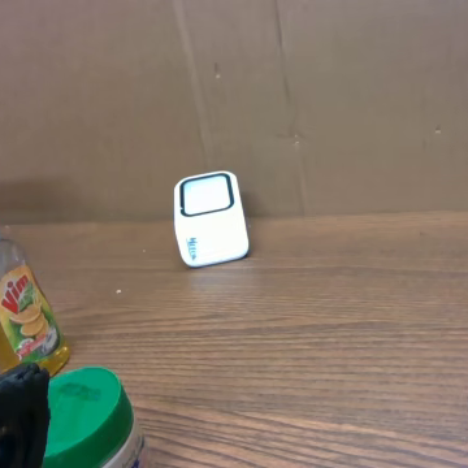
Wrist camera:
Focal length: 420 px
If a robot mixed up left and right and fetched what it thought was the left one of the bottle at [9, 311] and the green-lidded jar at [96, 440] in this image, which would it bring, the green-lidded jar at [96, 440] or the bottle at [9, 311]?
The green-lidded jar.
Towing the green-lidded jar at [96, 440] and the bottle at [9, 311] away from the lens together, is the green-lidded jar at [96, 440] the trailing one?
Yes.
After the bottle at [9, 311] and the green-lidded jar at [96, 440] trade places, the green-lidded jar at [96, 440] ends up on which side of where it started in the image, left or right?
Left.
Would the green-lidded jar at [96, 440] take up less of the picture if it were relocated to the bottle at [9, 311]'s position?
Yes.
